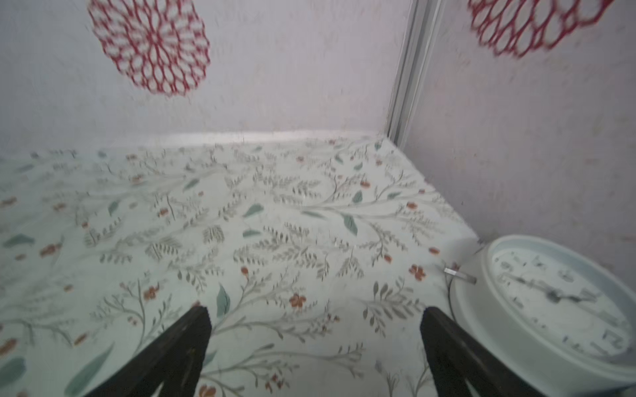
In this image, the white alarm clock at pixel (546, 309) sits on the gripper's right.
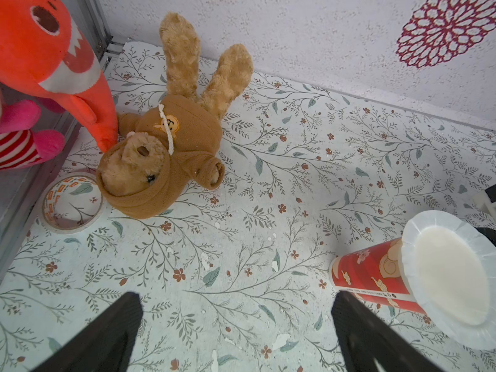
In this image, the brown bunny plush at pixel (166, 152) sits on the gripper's left.
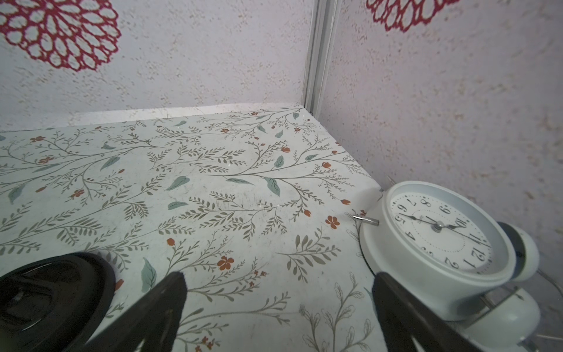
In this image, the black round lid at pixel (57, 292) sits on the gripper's left.
